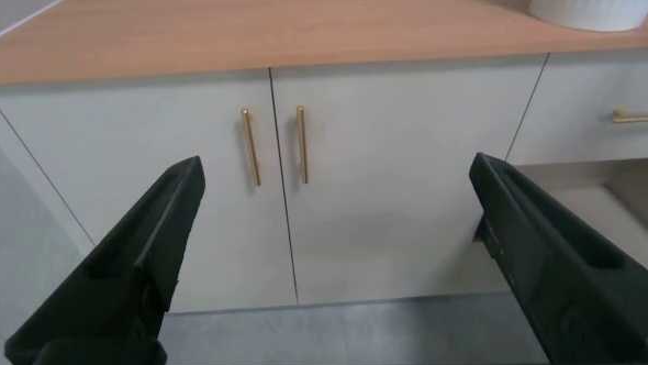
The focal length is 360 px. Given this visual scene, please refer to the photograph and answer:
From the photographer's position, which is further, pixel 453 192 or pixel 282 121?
pixel 453 192

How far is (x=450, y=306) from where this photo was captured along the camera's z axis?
1011 millimetres

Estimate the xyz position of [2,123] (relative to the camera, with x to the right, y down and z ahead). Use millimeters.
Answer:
(-460, -84, 484)

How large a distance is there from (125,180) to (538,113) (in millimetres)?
683

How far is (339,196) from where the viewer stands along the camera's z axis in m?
0.654

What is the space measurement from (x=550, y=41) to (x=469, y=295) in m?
0.760

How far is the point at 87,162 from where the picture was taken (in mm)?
542

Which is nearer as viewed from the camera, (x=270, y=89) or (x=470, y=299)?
(x=270, y=89)

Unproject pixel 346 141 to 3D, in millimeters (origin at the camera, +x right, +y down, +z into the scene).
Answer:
(35, -66, 569)

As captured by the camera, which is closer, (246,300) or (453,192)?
(453,192)

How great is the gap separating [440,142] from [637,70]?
0.993 feet

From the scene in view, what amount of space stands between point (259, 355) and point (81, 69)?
778 millimetres

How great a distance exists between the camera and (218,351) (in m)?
0.920

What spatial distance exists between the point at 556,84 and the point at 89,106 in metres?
0.682

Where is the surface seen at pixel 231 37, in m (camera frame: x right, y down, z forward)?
(-0.132, -0.204, 0.496)

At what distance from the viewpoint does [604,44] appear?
494mm

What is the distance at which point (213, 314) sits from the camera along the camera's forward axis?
3.225 ft

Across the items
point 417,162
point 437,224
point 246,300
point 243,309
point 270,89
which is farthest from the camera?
point 243,309

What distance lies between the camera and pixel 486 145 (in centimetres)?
60.8

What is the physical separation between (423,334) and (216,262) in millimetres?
592

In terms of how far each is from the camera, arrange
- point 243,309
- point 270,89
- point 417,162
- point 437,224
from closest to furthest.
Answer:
1. point 270,89
2. point 417,162
3. point 437,224
4. point 243,309

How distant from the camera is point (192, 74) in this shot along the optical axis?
0.464 metres

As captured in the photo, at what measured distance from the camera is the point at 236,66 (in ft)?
1.484
